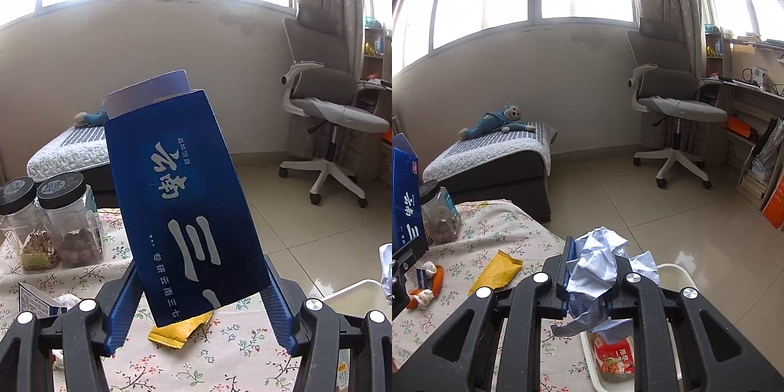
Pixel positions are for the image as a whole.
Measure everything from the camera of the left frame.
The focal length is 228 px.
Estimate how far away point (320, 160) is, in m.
1.187
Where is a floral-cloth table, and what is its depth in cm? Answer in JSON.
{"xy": [168, 384], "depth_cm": 21.8}
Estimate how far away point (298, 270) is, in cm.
71.4
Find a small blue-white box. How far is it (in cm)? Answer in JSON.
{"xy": [35, 301], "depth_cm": 25.2}
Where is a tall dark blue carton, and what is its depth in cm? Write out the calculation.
Pixel: (183, 200)
Opposite edges: (124, 226), (241, 188)
Span in pixels = √((241 − 124)² + (226 − 188)²) = 123 px
Physical span ≈ 5.3 cm
Depth = focal length × physical span ÷ span in pixels = 228 × 5.3 ÷ 123 = 9.8 cm
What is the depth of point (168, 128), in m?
0.100
